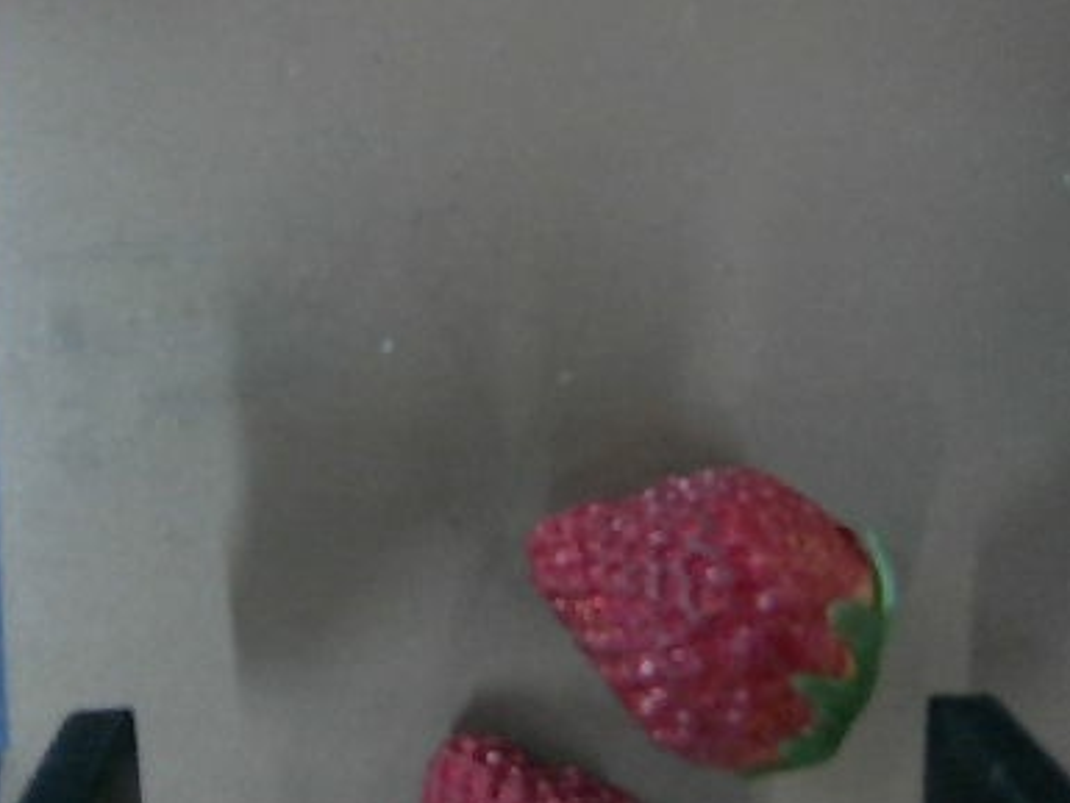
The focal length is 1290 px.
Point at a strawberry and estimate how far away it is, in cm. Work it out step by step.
Pixel: (729, 609)
Edge pixels: (648, 490), (838, 743)
Apparent size = sqrt((838 - 648)^2 + (743 - 490)^2) = 316 px
Physical size: about 3.2 cm
Distance = focal length * physical size / apparent size = 1290 * 3.2 / 316 = 13.1 cm
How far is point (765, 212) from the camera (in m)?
0.148
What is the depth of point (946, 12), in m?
0.143
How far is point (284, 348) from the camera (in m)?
0.153
